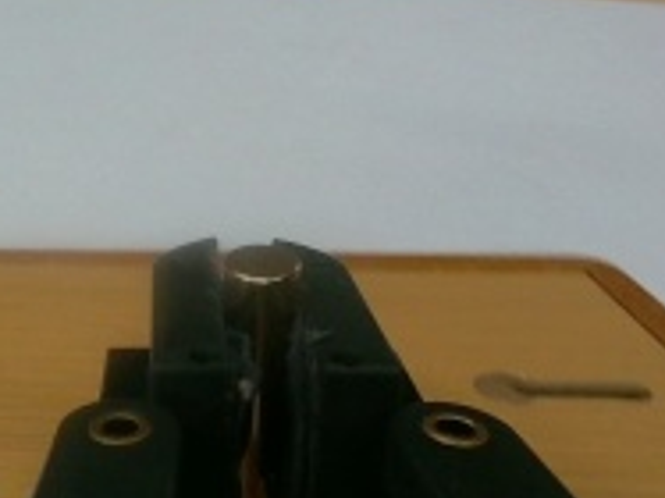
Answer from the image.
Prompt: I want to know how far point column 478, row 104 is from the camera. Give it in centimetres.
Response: 28.9

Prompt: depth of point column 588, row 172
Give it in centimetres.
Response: 26.2

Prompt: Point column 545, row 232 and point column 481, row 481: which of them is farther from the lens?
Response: point column 545, row 232

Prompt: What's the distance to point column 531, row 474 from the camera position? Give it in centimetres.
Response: 7.0

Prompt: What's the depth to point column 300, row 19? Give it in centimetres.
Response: 33.4

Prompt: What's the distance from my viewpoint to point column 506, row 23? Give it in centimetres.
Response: 33.5

